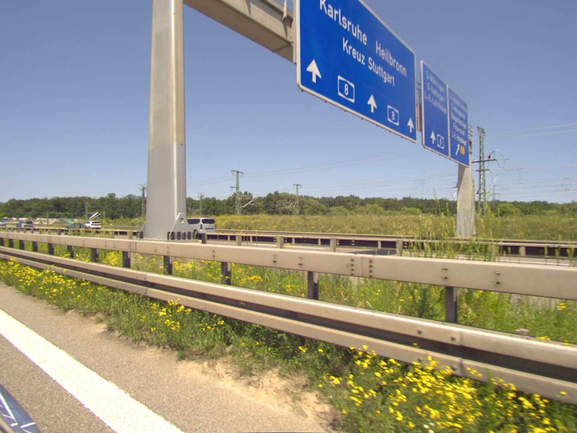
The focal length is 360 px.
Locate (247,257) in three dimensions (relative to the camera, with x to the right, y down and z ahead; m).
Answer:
(-0.93, 0.88, 8.01)

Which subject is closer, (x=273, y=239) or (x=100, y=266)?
(x=273, y=239)

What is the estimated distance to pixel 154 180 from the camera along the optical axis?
25.9 feet

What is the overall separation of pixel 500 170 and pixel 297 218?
2363 cm

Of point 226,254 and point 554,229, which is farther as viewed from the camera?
point 554,229

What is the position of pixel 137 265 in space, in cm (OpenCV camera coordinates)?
(-438, 139, 1035)

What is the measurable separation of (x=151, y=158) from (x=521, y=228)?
28891mm

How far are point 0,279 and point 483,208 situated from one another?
35.2ft

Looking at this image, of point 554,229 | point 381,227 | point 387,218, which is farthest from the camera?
point 387,218

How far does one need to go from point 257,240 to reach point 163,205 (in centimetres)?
218

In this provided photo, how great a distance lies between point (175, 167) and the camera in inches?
296

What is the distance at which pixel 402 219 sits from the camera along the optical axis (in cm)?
3449

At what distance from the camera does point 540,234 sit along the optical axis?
2661 centimetres

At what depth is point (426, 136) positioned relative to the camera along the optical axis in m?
18.3

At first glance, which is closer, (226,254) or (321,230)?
(226,254)

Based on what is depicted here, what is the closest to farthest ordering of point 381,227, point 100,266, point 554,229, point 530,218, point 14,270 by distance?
point 14,270 < point 100,266 < point 554,229 < point 530,218 < point 381,227

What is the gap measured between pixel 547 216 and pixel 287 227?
24.0 m

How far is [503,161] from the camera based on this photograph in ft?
135

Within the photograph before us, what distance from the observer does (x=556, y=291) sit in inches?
87.2

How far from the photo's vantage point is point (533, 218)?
28.9m

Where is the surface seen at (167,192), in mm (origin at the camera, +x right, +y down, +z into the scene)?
(-2568, -500, 7592)

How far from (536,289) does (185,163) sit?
695 centimetres

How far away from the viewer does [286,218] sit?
43.3 metres
